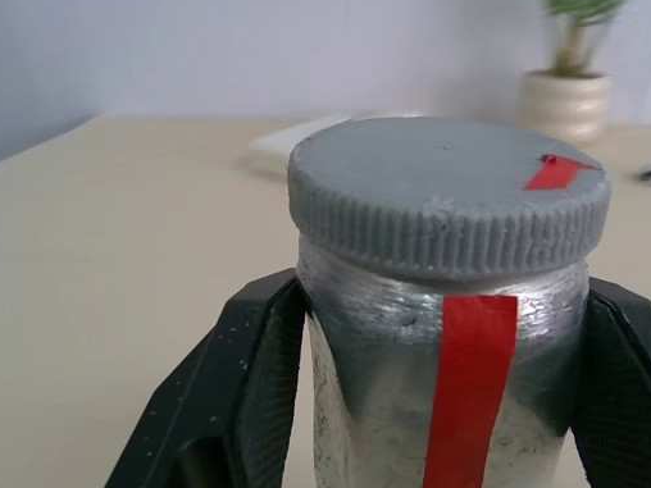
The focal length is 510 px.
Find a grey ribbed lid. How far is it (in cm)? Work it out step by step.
Position in the image: (424, 197)
Endpoints: (290, 197), (608, 197)
Size in the image = 608 - 290 = 318 px
Real size ≈ 4.4 cm
Depth = focal length · real size / size in the image = 510 · 4.4 / 318 = 7.1 cm
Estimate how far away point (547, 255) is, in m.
0.06
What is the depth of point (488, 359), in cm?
6.6
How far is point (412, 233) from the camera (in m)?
0.06
